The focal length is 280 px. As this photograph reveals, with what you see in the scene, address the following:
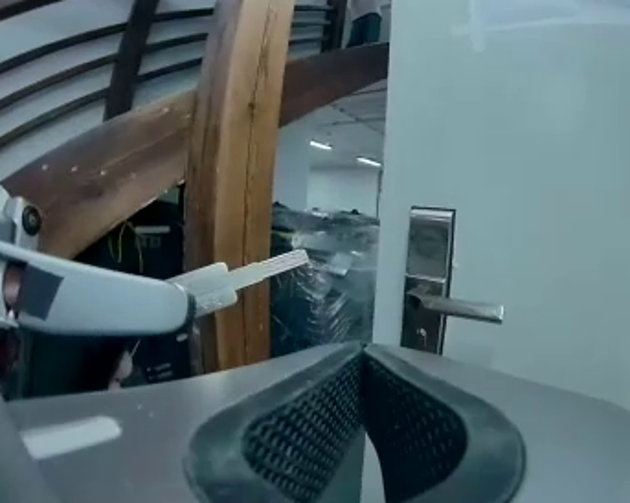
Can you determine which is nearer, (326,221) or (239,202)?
(239,202)

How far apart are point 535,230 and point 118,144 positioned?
75.4 cm

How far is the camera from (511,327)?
1.056ft

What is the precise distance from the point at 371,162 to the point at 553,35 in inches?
115.16

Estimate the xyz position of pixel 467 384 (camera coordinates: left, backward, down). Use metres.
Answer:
(-0.043, -0.072, 0.041)

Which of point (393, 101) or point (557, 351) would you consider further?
point (393, 101)

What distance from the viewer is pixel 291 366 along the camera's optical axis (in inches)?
3.77

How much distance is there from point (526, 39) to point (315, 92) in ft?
2.497

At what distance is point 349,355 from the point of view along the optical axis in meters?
0.105

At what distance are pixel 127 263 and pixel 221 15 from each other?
2.733ft

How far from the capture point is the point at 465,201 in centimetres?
34.9

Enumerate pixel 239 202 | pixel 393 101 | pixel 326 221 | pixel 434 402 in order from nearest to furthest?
1. pixel 434 402
2. pixel 393 101
3. pixel 239 202
4. pixel 326 221

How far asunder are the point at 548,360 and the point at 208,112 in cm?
75.4

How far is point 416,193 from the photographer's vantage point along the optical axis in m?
0.402

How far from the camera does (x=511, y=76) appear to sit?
27.1 centimetres

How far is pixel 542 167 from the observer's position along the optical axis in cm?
26.8

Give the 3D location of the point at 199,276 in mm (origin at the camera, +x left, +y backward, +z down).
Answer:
(56, -135, 13)

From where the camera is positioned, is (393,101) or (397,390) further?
(393,101)

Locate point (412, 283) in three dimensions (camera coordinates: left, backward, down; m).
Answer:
(-0.149, -0.415, 0.053)

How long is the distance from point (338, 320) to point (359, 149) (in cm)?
243.0

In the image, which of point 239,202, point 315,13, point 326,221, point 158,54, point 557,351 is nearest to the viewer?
point 557,351

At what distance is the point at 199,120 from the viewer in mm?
581

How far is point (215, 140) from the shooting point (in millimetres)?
534
